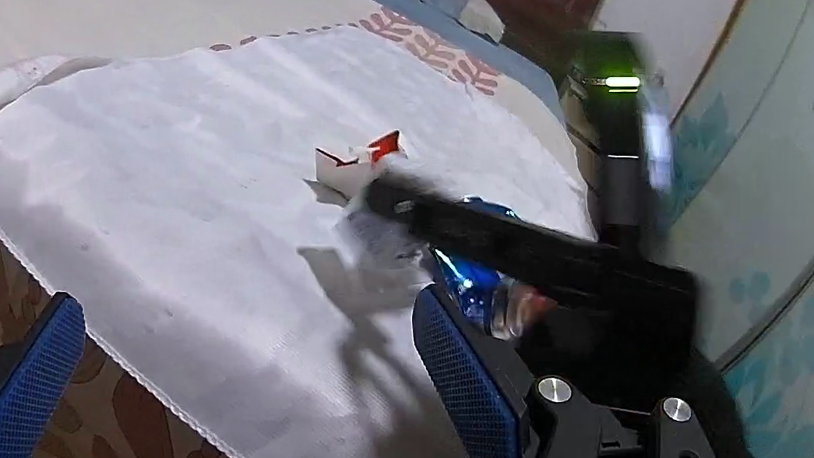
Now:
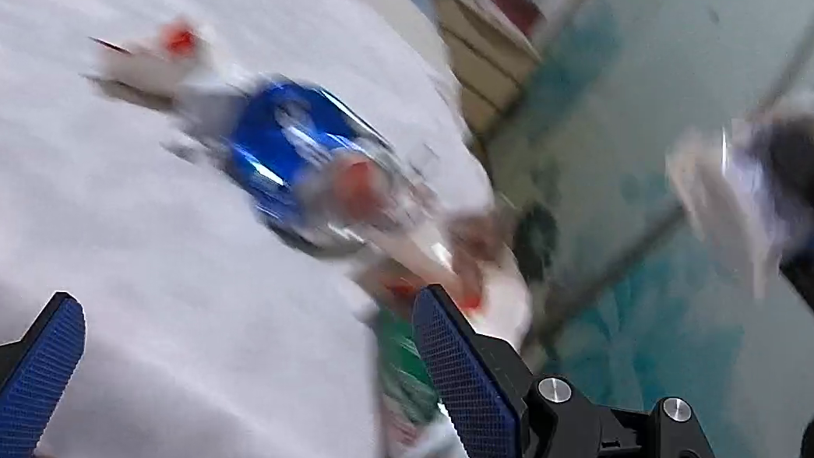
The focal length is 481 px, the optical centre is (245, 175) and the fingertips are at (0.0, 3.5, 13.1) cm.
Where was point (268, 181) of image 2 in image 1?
[460, 282]
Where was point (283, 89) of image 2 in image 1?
[472, 205]
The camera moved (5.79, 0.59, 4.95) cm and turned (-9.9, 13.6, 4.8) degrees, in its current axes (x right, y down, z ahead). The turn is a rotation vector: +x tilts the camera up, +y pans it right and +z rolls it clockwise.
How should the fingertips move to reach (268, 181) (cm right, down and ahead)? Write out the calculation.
In image 1: (460, 282)
Lens distortion: too large to triangulate
Estimated depth: about 25.7 cm
Right of the camera = (x - centre x) * depth / focal length = (268 - 245) * 25.7 / 481 = 1.2 cm
Down from the camera = (y - centre y) * depth / focal length = (181 - 175) * 25.7 / 481 = 0.3 cm
Offset = (right, down, depth) - fingertips = (1.2, 0.3, 25.7) - (0.0, 3.5, 13.1) = (1.2, -3.2, 12.6) cm
Between the fingers? no
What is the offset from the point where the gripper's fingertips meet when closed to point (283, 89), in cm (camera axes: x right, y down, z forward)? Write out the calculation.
In image 1: (472, 205)
Lens distortion: too large to triangulate
Estimated depth: about 28.4 cm
Right of the camera = (x - centre x) * depth / focal length = (283 - 245) * 28.4 / 481 = 2.2 cm
Down from the camera = (y - centre y) * depth / focal length = (89 - 175) * 28.4 / 481 = -5.1 cm
Offset = (right, down, depth) - fingertips = (2.2, -5.1, 28.4) - (0.0, 3.5, 13.1) = (2.2, -8.6, 15.3) cm
Between the fingers? no
